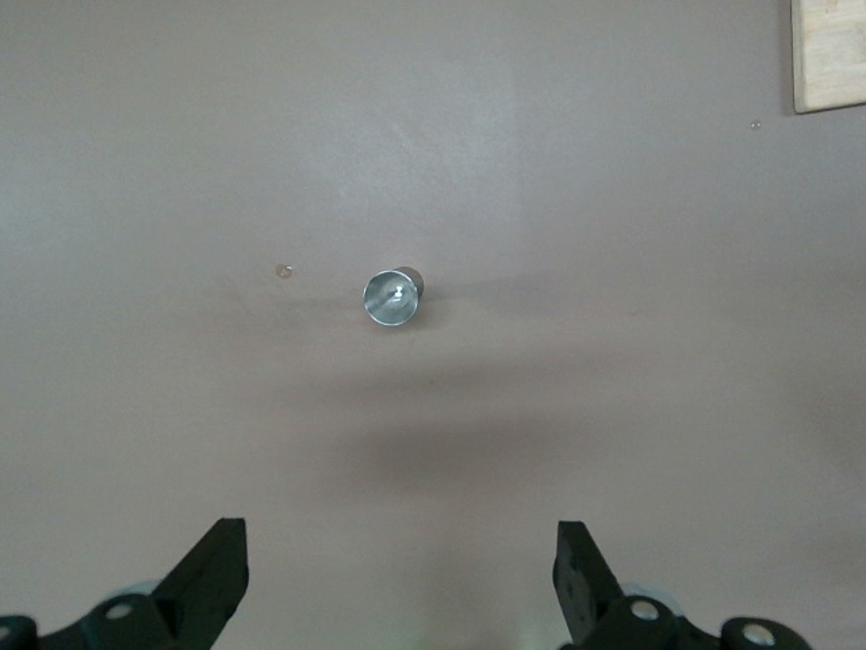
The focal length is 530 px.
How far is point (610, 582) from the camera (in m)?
0.114
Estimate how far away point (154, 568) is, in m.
0.634
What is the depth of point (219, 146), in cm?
54.6
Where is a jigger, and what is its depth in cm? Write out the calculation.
Pixel: (394, 297)
Endpoints: (363, 297), (420, 297)
Size in pixels = 420 - 363 = 57 px
Actual size ≈ 5.0 cm
Distance from the camera = focal length · actual size / size in pixels = 530 · 5.0 / 57 = 46.5 cm
